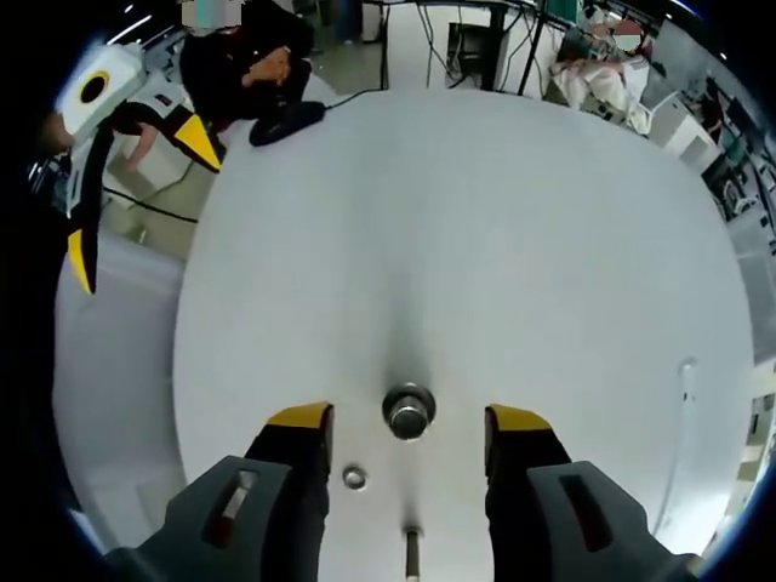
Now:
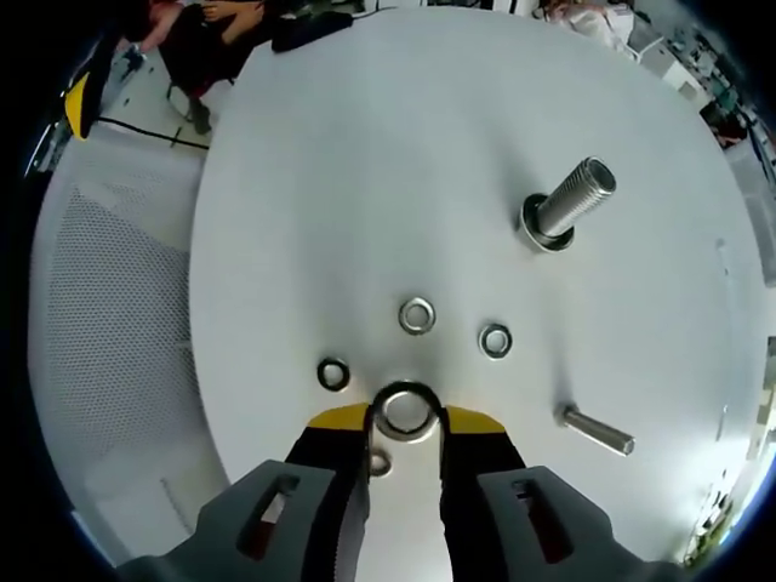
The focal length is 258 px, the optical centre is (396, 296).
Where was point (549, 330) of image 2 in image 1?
[399, 479]
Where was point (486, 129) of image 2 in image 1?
[391, 296]
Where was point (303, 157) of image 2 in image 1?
[246, 303]
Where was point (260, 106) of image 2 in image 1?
[226, 223]
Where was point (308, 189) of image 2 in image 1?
[247, 337]
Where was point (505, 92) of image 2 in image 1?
[432, 238]
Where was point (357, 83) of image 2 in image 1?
[298, 221]
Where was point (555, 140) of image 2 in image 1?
[467, 302]
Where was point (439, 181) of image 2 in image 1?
[333, 354]
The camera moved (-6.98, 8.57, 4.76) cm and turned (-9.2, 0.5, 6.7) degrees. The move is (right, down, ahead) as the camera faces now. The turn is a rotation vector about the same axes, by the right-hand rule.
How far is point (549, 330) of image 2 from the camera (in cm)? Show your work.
Match in image 1: (399, 479)
Lens distortion: too large to triangulate
Depth by eye ≈ 12.4 cm
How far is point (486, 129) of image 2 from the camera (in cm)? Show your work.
Match in image 1: (391, 296)
Lens distortion: too large to triangulate
Depth by eye ≈ 14.4 cm
